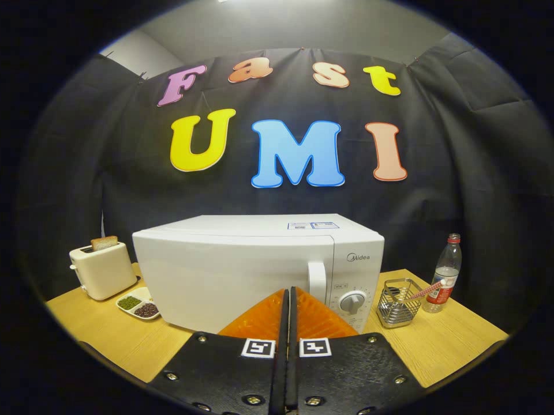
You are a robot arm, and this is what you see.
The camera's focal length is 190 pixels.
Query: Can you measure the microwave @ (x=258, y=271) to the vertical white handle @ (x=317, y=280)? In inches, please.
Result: Around 3.0 inches.
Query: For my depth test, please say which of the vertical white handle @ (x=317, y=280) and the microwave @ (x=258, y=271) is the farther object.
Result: Looks like the microwave.
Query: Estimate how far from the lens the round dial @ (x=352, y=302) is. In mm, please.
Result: About 209 millimeters from the camera.
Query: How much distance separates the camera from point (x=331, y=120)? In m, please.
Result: It's about 0.644 meters away.
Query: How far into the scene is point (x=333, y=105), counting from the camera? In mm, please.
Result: About 647 millimeters.
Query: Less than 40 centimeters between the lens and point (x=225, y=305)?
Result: yes
